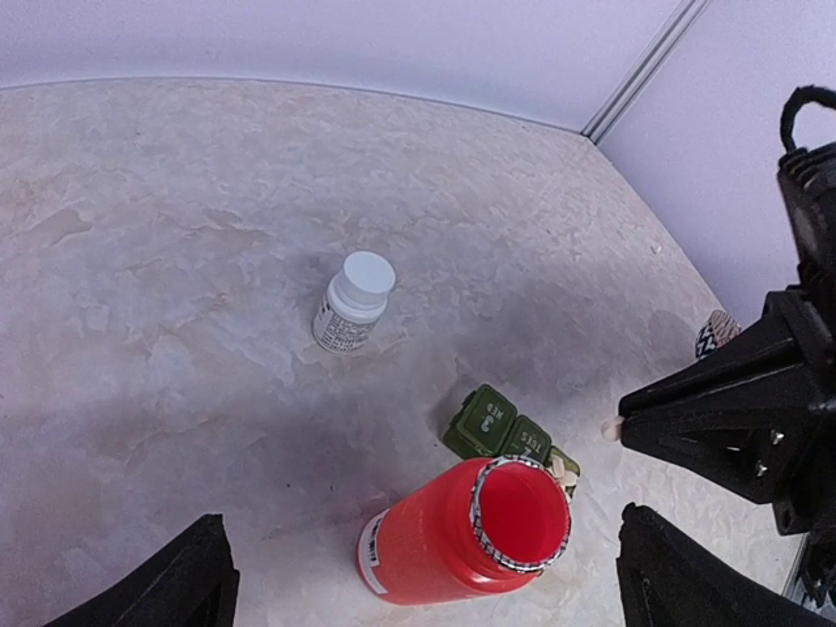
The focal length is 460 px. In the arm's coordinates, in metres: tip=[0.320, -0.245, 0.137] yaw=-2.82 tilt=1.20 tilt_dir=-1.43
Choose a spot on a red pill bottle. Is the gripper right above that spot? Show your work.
Red pill bottle: pixel (419, 542)
Where the gripper would land: (304, 589)
Error right in the image ≈ 0.024 m
Error up in the image ≈ 0.013 m
Image right, in the arm's axes = (cos(yaw), sin(yaw)) = (cos(-2.82), sin(-2.82)) = (-0.949, -0.316)
Image up, in the arm's axes = (-sin(yaw), cos(yaw)) = (0.316, -0.949)
Move = error right · image right + error up · image up = 0.024 · (-0.949, -0.316) + 0.013 · (0.316, -0.949) = (-0.019, -0.020) m
Target = tip + move = (0.320, -0.245) + (-0.019, -0.020) = (0.301, -0.265) m
Length of the move = √((-0.019)² + (-0.020)²) = 0.028 m
Lined up (within 0.02 m)? 0.028 ≥ 0.02, so no
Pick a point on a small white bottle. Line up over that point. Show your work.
Small white bottle: pixel (355, 299)
Where the gripper would land: (304, 589)
Error right in the image ≈ 0.000 m
Error up in the image ≈ 0.136 m
Image right, in the arm's axes = (cos(yaw), sin(yaw)) = (cos(-2.82), sin(-2.82)) = (-0.949, -0.316)
Image up, in the arm's axes = (-sin(yaw), cos(yaw)) = (0.316, -0.949)
Move = error right · image right + error up · image up = 0.000 · (-0.949, -0.316) + 0.136 · (0.316, -0.949) = (0.043, -0.129) m
Target = tip + move = (0.320, -0.245) + (0.043, -0.129) = (0.363, -0.374) m
Length of the move = √(0.043² + (-0.129)²) = 0.136 m
Lined up already (within 0.02 m)? 0.136 ≥ 0.02, so no
